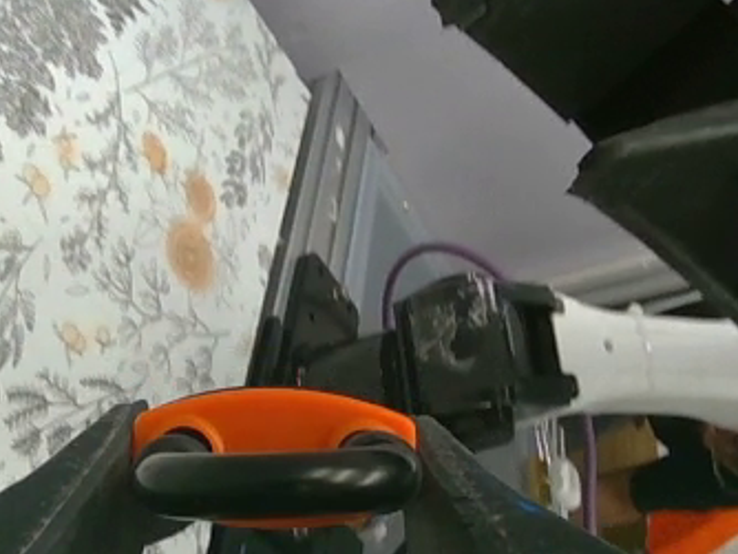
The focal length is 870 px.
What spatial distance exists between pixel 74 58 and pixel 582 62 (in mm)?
260

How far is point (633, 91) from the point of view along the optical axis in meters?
0.254

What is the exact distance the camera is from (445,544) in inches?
4.18

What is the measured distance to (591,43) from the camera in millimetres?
238

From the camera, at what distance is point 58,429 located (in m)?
0.332

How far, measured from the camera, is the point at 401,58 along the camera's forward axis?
67.0 centimetres

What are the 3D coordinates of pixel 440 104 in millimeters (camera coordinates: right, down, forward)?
(55, -135, 702)

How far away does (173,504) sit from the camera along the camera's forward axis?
105mm

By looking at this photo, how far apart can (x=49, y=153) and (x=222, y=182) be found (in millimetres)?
137

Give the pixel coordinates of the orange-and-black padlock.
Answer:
(272, 438)

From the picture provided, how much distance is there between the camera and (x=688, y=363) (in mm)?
499

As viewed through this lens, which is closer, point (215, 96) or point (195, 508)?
point (195, 508)

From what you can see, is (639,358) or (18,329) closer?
(18,329)

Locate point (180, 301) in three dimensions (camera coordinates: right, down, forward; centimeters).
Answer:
(-9.5, 1.2, 42.9)

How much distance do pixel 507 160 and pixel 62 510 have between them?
0.674m

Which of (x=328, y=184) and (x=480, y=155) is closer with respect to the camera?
(x=328, y=184)

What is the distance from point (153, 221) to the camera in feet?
1.401

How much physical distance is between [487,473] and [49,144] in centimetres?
31.5
